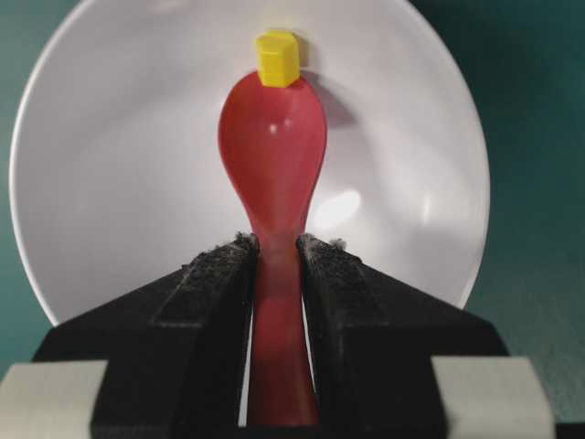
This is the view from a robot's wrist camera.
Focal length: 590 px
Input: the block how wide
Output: Approximately 1.3 centimeters.
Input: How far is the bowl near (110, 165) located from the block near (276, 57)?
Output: About 7.8 centimeters.
